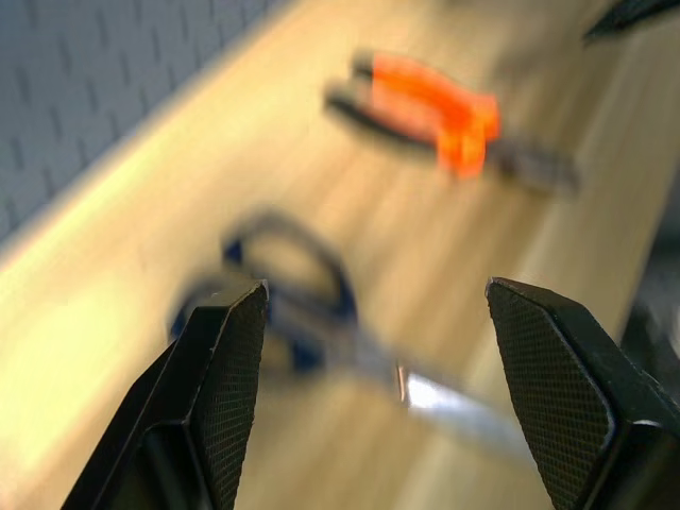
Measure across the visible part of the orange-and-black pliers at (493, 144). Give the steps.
Real size ≈ 16.5 cm
Edges: (352, 68), (574, 189)
Size in the image = √((574 - 352)² + (189 - 68)²) = 253 px
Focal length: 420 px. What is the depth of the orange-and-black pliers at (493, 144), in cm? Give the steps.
Distance from the camera = focal length × real size / size in the image = 420 × 16.5 / 253 = 27.4 cm
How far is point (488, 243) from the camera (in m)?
0.225
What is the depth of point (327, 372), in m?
0.192
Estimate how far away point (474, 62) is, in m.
0.293
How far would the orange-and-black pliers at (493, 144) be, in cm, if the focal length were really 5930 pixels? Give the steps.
Distance from the camera = focal length × real size / size in the image = 5930 × 16.5 / 253 = 386.7 cm
